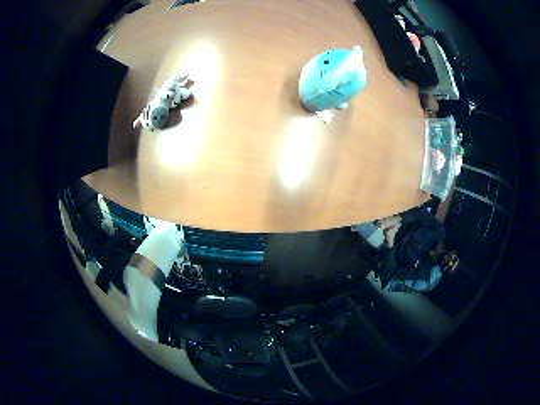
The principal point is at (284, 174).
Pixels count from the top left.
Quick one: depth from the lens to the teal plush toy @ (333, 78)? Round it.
14cm
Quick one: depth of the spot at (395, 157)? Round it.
36cm
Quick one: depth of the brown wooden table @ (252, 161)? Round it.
24cm
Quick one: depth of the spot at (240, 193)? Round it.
25cm
